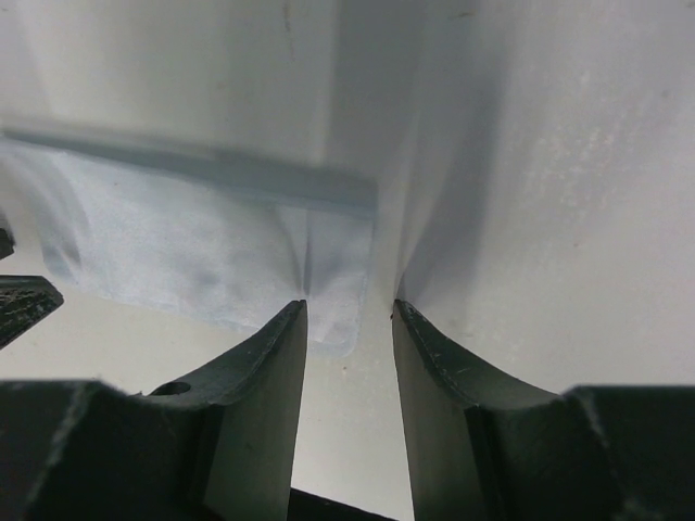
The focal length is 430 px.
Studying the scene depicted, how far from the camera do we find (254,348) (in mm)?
99

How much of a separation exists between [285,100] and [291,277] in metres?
0.061

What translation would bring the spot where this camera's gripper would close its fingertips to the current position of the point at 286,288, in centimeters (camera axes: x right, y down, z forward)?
(-2.4, -0.8, 0.9)

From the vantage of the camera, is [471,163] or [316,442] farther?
[316,442]

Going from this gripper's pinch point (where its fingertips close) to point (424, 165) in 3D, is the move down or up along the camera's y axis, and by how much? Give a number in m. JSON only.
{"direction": "up", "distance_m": 0.045}

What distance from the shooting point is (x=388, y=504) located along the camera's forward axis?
0.216m

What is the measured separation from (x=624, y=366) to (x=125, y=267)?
7.51 inches

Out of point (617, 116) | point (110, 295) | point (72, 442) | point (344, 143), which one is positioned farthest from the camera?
point (110, 295)

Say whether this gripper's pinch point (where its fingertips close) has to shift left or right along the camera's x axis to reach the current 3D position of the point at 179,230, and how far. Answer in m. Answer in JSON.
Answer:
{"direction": "left", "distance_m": 0.063}

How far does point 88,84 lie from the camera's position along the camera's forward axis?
13.6 centimetres

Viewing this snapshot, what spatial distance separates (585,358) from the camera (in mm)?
144

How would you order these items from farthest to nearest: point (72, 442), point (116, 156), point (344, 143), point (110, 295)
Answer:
point (110, 295), point (116, 156), point (344, 143), point (72, 442)

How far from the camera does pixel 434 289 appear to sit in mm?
144

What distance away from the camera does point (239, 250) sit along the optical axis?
154 mm

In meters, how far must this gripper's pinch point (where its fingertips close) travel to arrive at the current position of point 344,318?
0.011

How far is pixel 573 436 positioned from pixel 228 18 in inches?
4.97

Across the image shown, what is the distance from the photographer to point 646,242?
120 mm

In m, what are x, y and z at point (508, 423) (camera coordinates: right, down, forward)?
(0.017, 0.017, 0.045)

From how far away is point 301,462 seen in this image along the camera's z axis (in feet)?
0.708

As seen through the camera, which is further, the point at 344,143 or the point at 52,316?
the point at 52,316

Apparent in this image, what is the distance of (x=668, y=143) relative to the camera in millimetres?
106

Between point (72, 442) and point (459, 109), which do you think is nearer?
point (72, 442)

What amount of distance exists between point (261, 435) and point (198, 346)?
0.411 ft

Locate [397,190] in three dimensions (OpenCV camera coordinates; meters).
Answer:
(0.014, -0.022, 0.129)

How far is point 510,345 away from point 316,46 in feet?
0.376

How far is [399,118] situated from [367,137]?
0.035 feet

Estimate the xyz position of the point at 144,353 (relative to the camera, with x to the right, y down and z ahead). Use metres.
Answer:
(-0.099, 0.043, 0.202)
